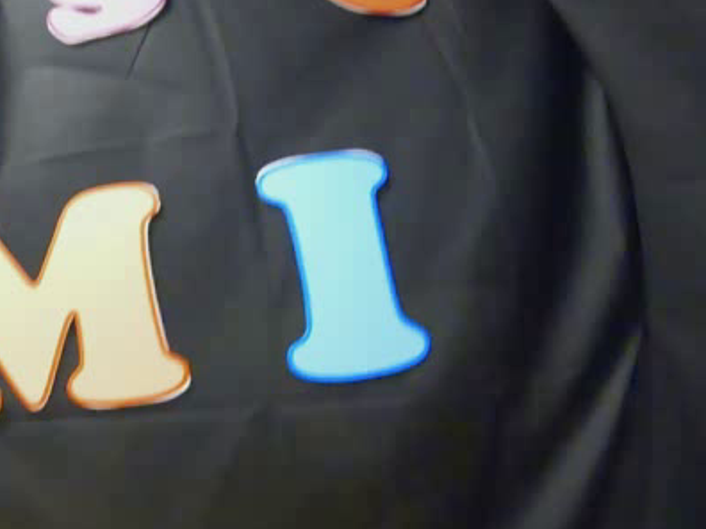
* **depth at the spot at pixel (97, 467):** 57.3 centimeters
* **depth order the spot at pixel (498, 487) vs the spot at pixel (25, 522) - farther:** the spot at pixel (498, 487)
* **3D dist the spot at pixel (425, 487) to the spot at pixel (97, 467):** 40.5 centimeters
* **the spot at pixel (348, 326) z distance from camera:** 66.3 centimeters
* **distance camera to the spot at pixel (321, 406):** 64.0 centimeters
* **the spot at pixel (430, 138) depth value:** 73.3 centimeters
* **the spot at pixel (425, 487) camera depth:** 65.8 centimeters
